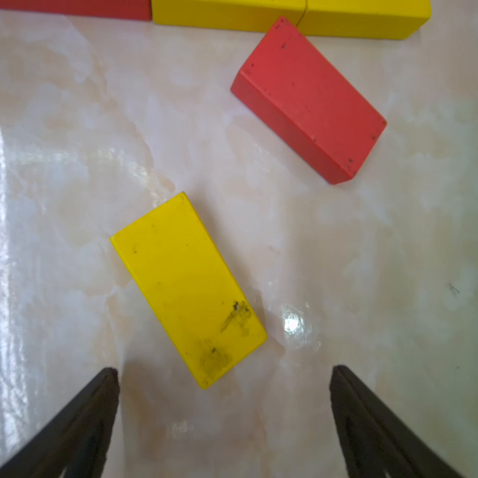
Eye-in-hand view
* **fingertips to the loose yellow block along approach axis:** 12 millimeters
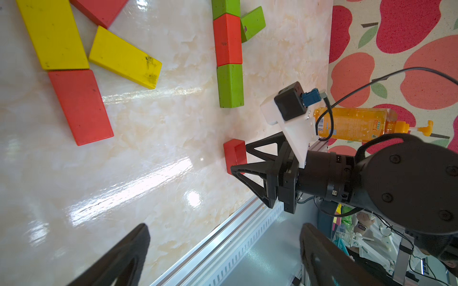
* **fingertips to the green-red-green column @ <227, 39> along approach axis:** 201 millimeters
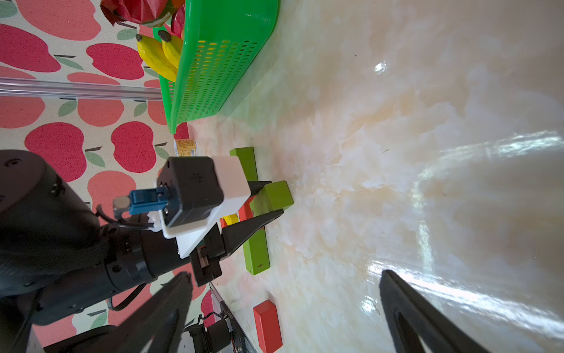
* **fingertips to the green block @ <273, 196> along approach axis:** 131 millimeters
